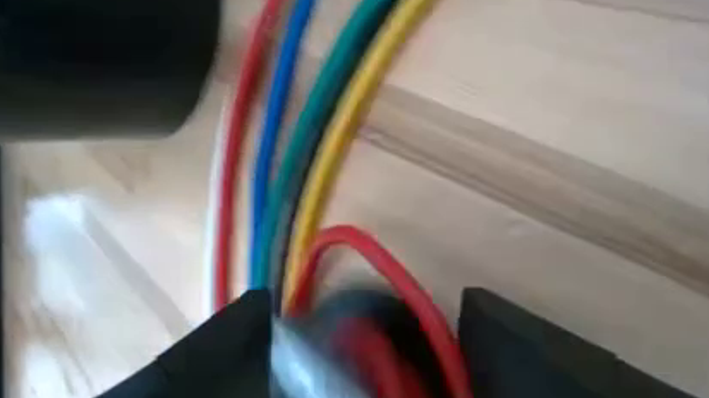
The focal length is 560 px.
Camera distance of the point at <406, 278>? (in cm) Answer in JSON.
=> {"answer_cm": 12.5}
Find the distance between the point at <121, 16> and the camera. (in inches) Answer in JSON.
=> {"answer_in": 6.0}
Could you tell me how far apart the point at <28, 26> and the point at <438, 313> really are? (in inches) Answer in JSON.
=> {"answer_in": 4.8}
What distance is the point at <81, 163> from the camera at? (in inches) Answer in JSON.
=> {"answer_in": 11.1}
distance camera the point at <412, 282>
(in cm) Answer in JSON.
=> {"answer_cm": 12.5}
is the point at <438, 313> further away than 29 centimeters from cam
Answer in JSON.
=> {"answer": false}
